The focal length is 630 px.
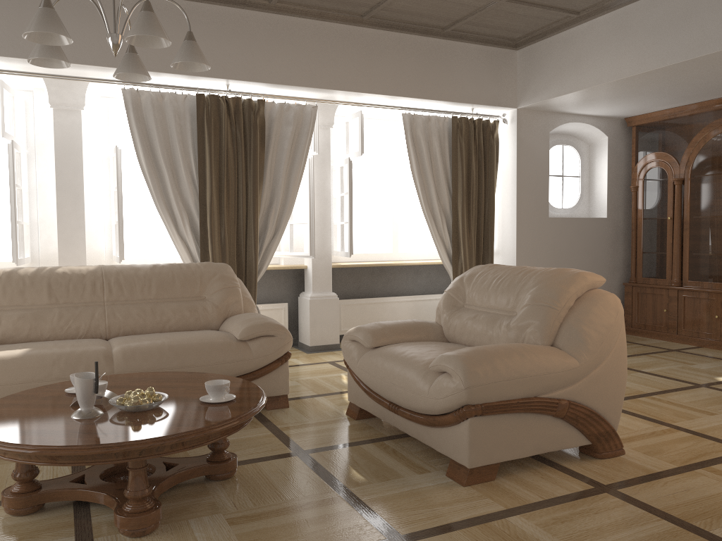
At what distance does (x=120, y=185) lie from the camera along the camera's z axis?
16.0ft

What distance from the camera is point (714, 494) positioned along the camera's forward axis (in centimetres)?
258

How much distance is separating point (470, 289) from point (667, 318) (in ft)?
11.7

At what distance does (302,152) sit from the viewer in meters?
5.32

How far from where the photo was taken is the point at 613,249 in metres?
6.73

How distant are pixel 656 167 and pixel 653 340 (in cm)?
176

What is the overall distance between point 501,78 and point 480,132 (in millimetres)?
537

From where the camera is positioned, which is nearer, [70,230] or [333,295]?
[70,230]

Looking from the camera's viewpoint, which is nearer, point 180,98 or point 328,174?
point 180,98

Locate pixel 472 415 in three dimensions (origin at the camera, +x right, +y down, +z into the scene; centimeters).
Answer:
(47, 61, 264)

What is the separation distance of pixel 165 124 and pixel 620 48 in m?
3.63

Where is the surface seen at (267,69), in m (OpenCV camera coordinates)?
(-0.75, -1.61, 4.99)

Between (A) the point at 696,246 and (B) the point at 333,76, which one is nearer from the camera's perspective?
(B) the point at 333,76

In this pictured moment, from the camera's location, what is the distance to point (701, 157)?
5.91m

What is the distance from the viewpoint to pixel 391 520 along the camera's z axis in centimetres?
237

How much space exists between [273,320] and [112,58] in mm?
2274

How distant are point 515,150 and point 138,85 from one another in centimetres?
349

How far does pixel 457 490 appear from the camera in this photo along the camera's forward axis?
2635 mm

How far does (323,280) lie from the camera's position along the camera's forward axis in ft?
19.2

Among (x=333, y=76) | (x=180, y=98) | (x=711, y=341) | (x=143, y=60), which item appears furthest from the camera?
(x=711, y=341)

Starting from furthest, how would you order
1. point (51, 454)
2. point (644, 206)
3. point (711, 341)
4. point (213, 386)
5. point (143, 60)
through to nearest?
point (644, 206)
point (711, 341)
point (143, 60)
point (213, 386)
point (51, 454)

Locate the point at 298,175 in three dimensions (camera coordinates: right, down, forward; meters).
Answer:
(-0.53, -0.81, 5.31)

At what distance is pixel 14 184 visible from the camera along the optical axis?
4541 millimetres
